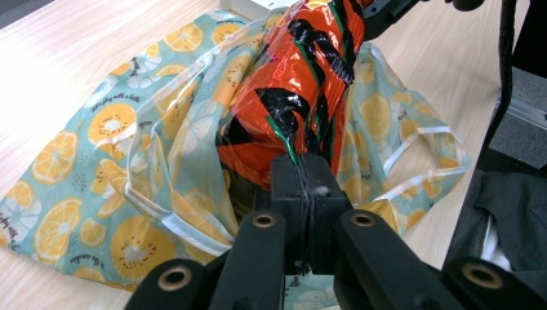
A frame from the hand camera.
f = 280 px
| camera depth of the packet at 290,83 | 11.8 centimetres |
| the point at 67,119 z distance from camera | 31.0 centimetres |
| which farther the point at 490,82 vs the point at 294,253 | the point at 490,82 |
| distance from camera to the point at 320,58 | 13.3 centimetres |
